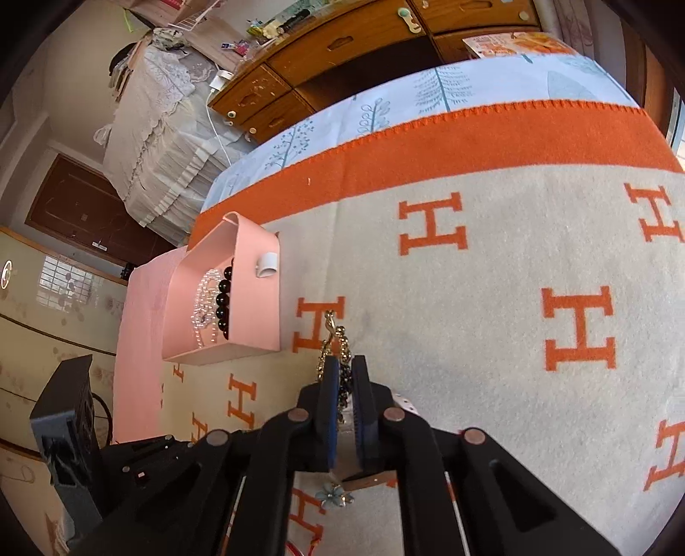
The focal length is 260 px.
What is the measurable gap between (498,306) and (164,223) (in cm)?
222.3

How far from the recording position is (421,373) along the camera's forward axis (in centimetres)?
14.0

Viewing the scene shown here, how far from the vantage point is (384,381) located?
0.496ft

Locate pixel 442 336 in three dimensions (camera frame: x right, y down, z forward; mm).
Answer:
(56, 23, 139)

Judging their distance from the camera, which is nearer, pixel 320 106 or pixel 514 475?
pixel 514 475

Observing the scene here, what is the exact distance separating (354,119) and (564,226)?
239 millimetres

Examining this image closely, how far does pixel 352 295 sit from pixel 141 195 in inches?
75.25

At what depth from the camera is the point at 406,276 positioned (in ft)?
0.533

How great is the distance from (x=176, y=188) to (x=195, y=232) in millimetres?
1153

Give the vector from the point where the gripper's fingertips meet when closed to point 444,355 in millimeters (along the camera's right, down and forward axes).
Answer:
(55, -3, 6)

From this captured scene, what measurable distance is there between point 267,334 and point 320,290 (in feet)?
0.182

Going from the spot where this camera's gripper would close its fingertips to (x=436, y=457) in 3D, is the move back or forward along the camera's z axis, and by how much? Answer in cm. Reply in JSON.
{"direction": "back", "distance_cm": 7.1}

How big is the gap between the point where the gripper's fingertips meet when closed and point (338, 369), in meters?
0.017

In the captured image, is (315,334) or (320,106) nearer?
(315,334)

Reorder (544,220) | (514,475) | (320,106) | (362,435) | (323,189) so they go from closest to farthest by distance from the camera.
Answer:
(514,475) → (362,435) → (544,220) → (323,189) → (320,106)

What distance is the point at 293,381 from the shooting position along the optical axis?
0.625 feet

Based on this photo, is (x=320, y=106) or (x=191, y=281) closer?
(x=191, y=281)

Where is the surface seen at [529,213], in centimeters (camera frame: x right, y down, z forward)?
(11.3, -4.9, 12.4)

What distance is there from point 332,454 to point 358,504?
0.107m

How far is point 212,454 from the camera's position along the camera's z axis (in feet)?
0.196

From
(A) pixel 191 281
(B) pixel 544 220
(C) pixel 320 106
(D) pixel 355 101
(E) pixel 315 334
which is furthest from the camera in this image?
(C) pixel 320 106

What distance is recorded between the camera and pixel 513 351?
11.4 centimetres

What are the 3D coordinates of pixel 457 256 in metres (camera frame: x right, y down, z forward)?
(0.069, -0.023, 0.146)

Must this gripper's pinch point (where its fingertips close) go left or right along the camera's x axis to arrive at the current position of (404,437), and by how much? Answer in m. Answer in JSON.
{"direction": "right", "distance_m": 0.017}

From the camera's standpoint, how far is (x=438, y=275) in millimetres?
150

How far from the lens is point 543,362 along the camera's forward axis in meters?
0.102

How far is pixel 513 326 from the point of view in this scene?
0.118 meters
